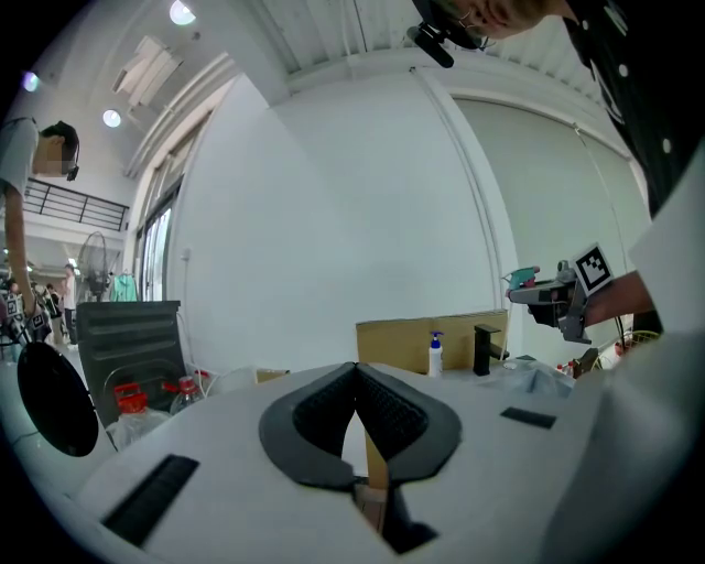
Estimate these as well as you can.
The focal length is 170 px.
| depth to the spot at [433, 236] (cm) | 62.0 |
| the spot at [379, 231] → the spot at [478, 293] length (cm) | 47.4 |
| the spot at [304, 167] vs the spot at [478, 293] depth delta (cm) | 20.2 |
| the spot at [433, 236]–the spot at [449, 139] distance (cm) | 56.2 |
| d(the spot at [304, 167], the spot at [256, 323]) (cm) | 85.5 |
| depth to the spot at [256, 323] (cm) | 77.6 |
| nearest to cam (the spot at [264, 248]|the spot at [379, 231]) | spot at [379, 231] |
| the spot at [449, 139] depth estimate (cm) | 62.1 |
